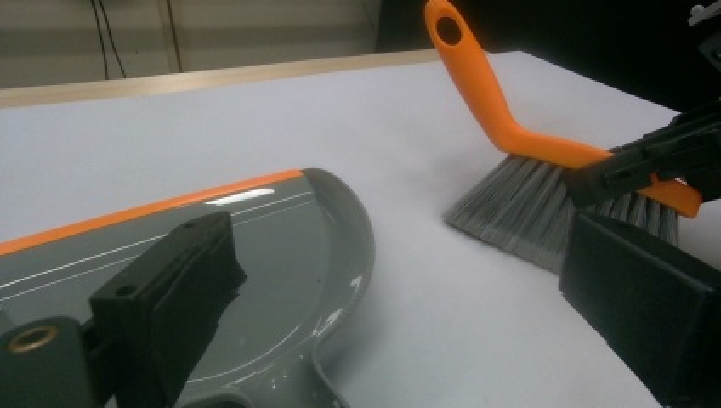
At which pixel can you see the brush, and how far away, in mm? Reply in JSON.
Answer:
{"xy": [545, 170], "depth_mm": 234}

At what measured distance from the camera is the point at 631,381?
179 millimetres

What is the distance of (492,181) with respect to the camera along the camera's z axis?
0.813 ft

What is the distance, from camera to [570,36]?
886 millimetres

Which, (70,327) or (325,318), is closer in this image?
(70,327)

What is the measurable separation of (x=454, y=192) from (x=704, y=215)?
0.710 feet

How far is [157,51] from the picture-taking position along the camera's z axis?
48.97 inches

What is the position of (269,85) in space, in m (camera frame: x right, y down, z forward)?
(-0.098, -0.127, 0.395)

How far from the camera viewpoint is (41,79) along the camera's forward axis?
1068mm

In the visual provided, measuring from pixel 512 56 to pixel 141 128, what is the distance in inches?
22.09

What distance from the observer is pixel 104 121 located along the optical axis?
0.30m

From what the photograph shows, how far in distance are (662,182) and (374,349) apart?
183 mm

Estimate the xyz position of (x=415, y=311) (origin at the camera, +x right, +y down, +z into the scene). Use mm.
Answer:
(29, 57, 195)

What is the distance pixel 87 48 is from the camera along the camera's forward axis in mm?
1091

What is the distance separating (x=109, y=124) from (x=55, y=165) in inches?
2.39

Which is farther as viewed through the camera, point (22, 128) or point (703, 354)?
point (22, 128)

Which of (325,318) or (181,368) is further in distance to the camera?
(325,318)

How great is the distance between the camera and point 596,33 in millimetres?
828
